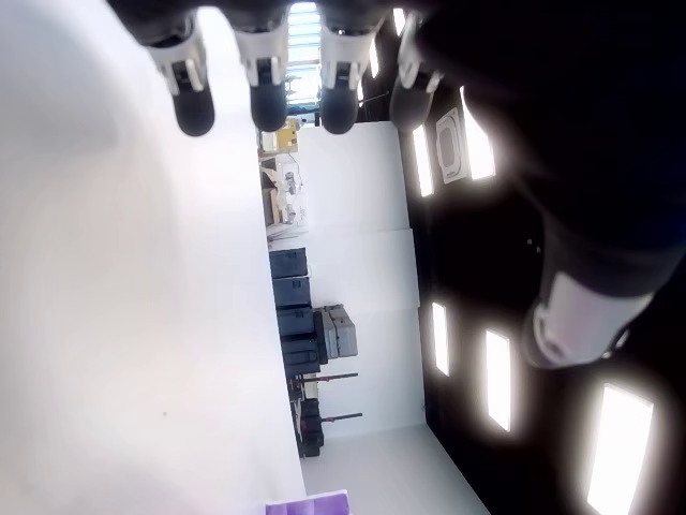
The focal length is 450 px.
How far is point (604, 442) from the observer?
1.579 meters

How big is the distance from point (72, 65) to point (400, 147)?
11.229ft

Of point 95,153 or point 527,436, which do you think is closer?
point 95,153

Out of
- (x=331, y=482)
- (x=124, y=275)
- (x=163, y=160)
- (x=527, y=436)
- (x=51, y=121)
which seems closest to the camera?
(x=51, y=121)

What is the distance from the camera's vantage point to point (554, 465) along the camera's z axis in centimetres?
202.0

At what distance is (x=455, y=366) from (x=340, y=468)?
1100 millimetres

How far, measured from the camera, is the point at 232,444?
0.177 m

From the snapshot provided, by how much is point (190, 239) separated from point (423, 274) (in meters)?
3.229

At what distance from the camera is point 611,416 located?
155.1cm

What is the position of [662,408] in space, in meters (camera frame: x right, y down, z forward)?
(1.369, 0.631, 1.383)

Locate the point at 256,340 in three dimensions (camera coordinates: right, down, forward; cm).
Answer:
(-6.1, 5.9, 32.0)

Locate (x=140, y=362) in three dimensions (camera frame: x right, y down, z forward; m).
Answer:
(-0.046, 0.024, 0.093)

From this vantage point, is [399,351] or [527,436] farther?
[399,351]

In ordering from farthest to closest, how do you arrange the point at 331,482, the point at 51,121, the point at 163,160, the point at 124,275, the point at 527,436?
the point at 331,482
the point at 527,436
the point at 163,160
the point at 124,275
the point at 51,121

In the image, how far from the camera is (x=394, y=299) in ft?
11.113

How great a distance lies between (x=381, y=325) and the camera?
132.99 inches

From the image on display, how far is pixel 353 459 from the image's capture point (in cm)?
304.3

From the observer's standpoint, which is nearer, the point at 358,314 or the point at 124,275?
the point at 124,275

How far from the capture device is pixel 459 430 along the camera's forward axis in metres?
2.981

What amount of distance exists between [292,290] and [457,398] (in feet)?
4.544

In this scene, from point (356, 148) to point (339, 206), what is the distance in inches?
18.09

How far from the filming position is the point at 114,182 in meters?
0.090

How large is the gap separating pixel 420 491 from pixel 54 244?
10.236 ft
